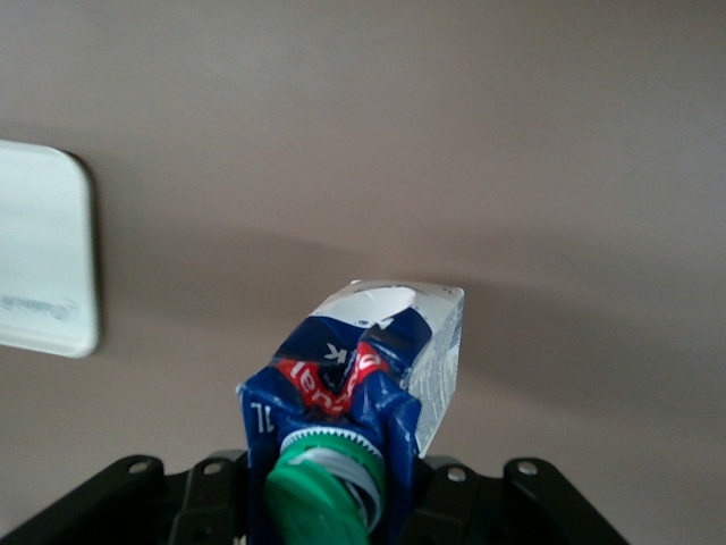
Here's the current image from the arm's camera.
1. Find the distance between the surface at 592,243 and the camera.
That's 379 mm.
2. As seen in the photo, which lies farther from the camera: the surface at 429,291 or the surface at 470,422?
the surface at 470,422
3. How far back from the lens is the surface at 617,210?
Somewhere near 368 mm.
